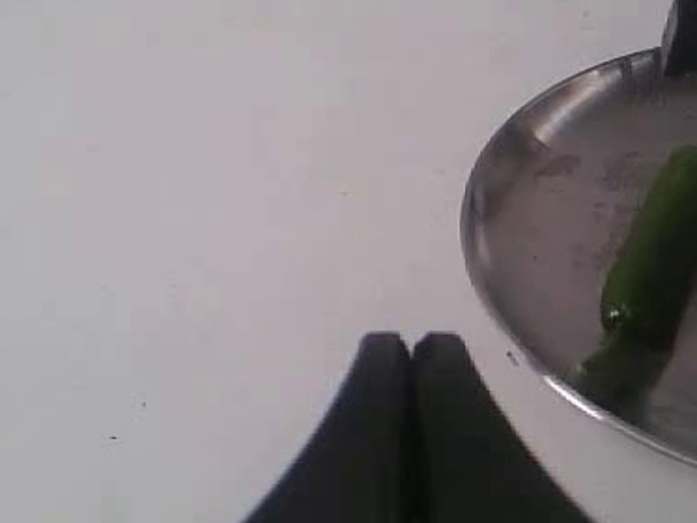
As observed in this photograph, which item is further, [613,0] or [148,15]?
[148,15]

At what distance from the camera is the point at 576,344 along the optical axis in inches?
12.26

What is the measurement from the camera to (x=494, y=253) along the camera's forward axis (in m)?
0.352

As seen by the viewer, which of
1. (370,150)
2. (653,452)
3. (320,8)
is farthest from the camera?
(320,8)

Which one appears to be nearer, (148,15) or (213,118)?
(213,118)

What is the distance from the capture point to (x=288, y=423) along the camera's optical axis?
1.015 ft

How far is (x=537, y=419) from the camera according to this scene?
29.4 centimetres

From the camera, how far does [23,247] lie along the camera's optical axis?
1.340 ft

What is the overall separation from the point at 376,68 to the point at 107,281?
18.9cm

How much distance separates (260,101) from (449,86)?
0.100m

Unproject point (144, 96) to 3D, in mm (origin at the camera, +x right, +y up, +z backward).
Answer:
(-111, 91, -504)

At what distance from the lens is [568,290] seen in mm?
333

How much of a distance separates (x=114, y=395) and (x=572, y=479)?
0.157m

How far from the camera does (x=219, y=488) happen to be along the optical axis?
0.966 feet

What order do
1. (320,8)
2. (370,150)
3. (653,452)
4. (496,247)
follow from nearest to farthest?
(653,452) < (496,247) < (370,150) < (320,8)

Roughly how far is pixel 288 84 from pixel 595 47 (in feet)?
0.534

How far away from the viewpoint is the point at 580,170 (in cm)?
38.3

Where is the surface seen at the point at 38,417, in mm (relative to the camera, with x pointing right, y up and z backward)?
(-105, -52, -330)

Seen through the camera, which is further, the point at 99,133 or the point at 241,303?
the point at 99,133

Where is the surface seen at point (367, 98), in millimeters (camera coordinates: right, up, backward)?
(9, 83, -462)

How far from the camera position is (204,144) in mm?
453

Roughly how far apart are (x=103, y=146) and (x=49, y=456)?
0.195 meters

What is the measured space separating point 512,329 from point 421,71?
19.9 cm
